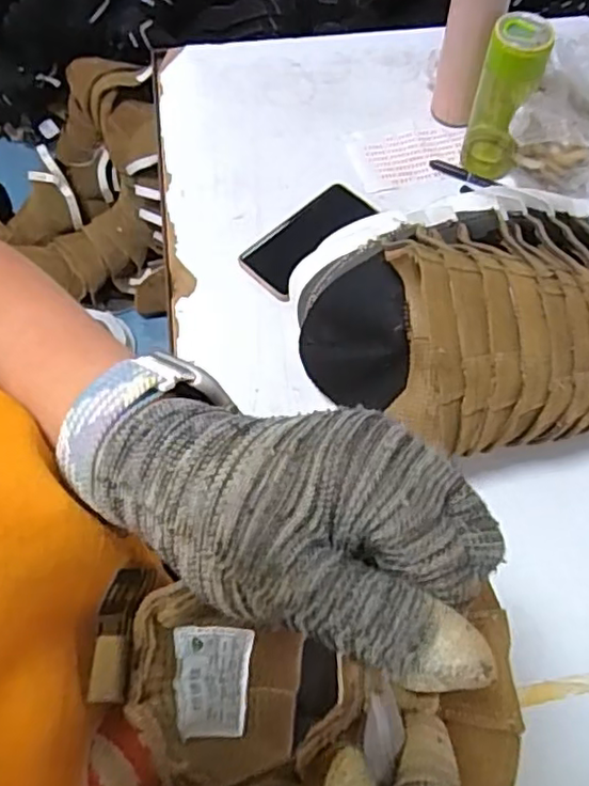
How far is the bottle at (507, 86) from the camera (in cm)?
75.2
